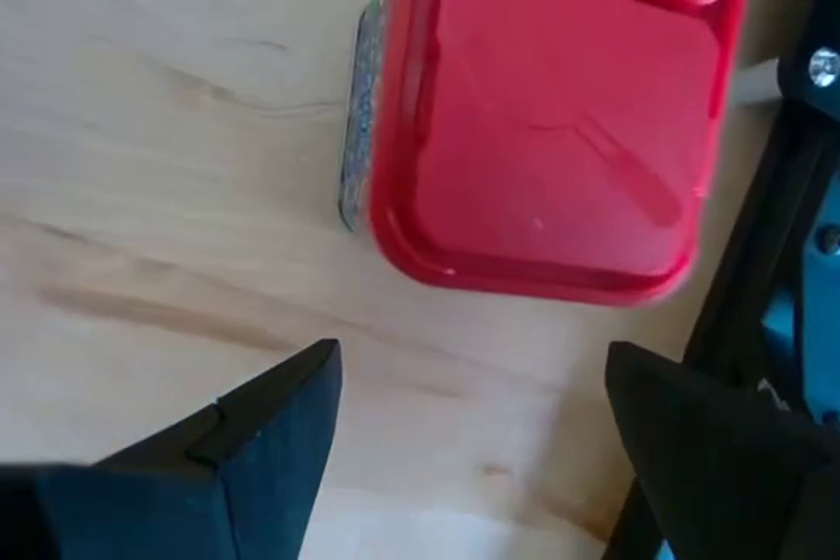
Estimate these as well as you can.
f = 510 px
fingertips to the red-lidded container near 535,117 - 6.1 centimeters
